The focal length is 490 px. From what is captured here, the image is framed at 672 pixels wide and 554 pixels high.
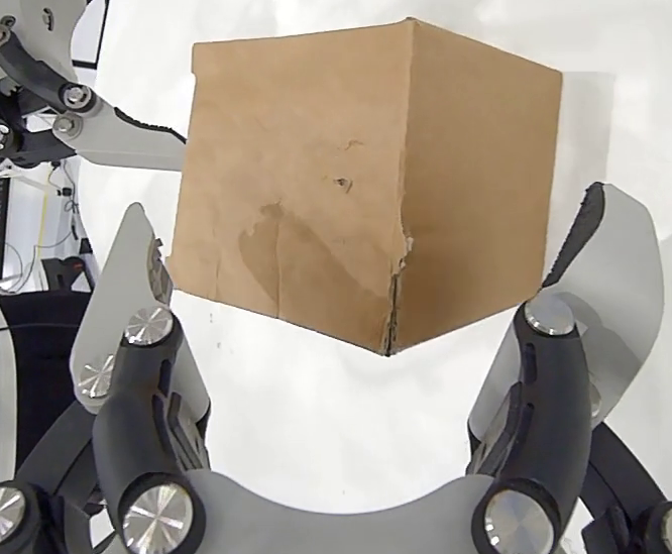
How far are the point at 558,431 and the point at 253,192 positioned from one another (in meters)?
0.090

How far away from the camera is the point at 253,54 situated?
0.123 m

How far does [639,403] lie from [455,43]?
0.125 m

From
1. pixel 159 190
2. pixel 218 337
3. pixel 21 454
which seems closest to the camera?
pixel 218 337

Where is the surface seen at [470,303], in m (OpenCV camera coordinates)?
(0.036, 0.007, 0.136)

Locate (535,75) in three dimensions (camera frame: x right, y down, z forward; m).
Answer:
(0.059, -0.060, 0.135)

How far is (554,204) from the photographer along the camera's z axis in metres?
0.162

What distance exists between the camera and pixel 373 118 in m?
0.104

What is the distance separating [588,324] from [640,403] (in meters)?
0.089

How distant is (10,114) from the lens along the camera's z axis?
0.169 metres

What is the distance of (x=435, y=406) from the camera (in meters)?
0.220

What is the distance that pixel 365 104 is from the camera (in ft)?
0.344

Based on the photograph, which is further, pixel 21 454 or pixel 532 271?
pixel 21 454

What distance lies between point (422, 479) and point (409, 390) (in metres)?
0.040

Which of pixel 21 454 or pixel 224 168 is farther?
pixel 21 454

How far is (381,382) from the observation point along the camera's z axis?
0.245 m

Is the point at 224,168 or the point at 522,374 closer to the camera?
the point at 522,374

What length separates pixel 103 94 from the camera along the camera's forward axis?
516 millimetres

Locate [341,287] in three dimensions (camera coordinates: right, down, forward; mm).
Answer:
(0, 2, 114)

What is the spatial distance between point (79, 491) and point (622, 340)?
0.308 feet

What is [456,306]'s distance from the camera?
13.1 cm

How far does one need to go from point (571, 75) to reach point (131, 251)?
0.470 feet

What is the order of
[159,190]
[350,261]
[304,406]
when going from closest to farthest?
[350,261] < [304,406] < [159,190]
